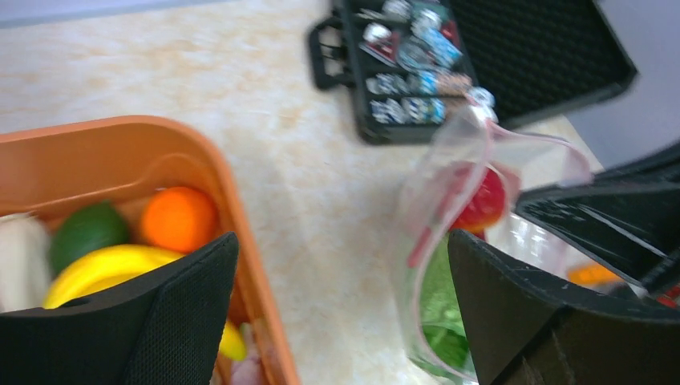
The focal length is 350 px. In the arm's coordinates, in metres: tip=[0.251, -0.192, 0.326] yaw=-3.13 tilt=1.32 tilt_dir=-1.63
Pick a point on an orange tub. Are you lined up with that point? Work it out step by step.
Orange tub: at (71, 164)
Where the gripper would land if lowered straight down: (281, 313)
Error right in the picture ≈ -0.211 m
Error up in the picture ≈ 0.109 m
Picture right, in the arm's axes = (cos(yaw), sin(yaw)) = (cos(-3.13), sin(-3.13)) = (-1.000, -0.012)
Picture up, in the arm's axes = (-sin(yaw), cos(yaw)) = (0.012, -1.000)
Move = error right * picture right + error up * picture up = -0.211 * (-1.000, -0.012) + 0.109 * (0.012, -1.000) = (0.212, -0.106) m
Goal = tip + move = (0.251, -0.192) + (0.212, -0.106) = (0.463, -0.298) m
Length of the move = sqrt(0.212^2 + (-0.106)^2) = 0.237 m
Lined up (within 0.02 m)? 0.237 >= 0.02, so no
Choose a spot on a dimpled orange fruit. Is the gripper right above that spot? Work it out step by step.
Dimpled orange fruit: at (180, 212)
Where the gripper would land if lowered straight down: (281, 313)
Error right in the picture ≈ -0.117 m
Error up in the picture ≈ 0.084 m
Picture right, in the arm's axes = (cos(yaw), sin(yaw)) = (cos(-3.13), sin(-3.13)) = (-1.000, -0.012)
Picture up, in the arm's axes = (-sin(yaw), cos(yaw)) = (0.012, -1.000)
Move = error right * picture right + error up * picture up = -0.117 * (-1.000, -0.012) + 0.084 * (0.012, -1.000) = (0.118, -0.083) m
Goal = tip + move = (0.251, -0.192) + (0.118, -0.083) = (0.369, -0.275) m
Length of the move = sqrt(0.118^2 + (-0.083)^2) = 0.144 m
Lined up (within 0.02 m)? 0.144 >= 0.02, so no
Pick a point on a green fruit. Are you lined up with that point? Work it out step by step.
Green fruit: at (93, 230)
Where the gripper would land if lowered straight down: (281, 313)
Error right in the picture ≈ -0.193 m
Error up in the picture ≈ 0.061 m
Picture right, in the arm's axes = (cos(yaw), sin(yaw)) = (cos(-3.13), sin(-3.13)) = (-1.000, -0.012)
Picture up, in the arm's axes = (-sin(yaw), cos(yaw)) = (0.012, -1.000)
Move = error right * picture right + error up * picture up = -0.193 * (-1.000, -0.012) + 0.061 * (0.012, -1.000) = (0.194, -0.059) m
Goal = tip + move = (0.251, -0.192) + (0.194, -0.059) = (0.445, -0.251) m
Length of the move = sqrt(0.194^2 + (-0.059)^2) = 0.203 m
Lined up (within 0.02 m)? 0.203 >= 0.02, so no
